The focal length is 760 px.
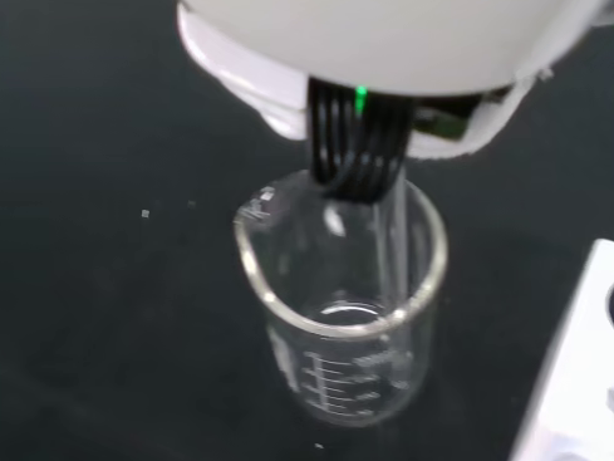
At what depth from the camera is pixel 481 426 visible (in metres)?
0.32

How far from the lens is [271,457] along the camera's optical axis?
1.042 ft

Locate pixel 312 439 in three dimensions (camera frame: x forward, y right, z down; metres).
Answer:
(0.321, 0.002, 0.088)

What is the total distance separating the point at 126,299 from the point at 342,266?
0.371ft

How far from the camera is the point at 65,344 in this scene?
35.5cm

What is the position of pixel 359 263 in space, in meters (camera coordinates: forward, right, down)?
(0.315, 0.022, 0.013)

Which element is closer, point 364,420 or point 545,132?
point 364,420

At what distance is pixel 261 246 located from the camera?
274 mm

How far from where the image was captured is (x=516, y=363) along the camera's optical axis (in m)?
0.33

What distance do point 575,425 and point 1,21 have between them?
0.42 m

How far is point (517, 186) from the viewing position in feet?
1.25

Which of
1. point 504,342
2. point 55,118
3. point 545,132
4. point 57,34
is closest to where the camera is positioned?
point 504,342

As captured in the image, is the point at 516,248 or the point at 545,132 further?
the point at 545,132

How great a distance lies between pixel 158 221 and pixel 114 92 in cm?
9.8

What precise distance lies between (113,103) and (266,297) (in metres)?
0.23

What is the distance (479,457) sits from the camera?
31.1 centimetres

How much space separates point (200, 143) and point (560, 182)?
0.19m

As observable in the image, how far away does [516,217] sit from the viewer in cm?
37.2

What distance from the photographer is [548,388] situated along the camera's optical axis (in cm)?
23.7

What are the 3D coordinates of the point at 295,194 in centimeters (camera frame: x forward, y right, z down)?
(28.0, -0.4, -1.3)

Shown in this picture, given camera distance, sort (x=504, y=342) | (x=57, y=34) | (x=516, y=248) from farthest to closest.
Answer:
(x=57, y=34) > (x=516, y=248) > (x=504, y=342)

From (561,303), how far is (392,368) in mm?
110

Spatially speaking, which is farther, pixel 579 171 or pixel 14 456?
pixel 579 171
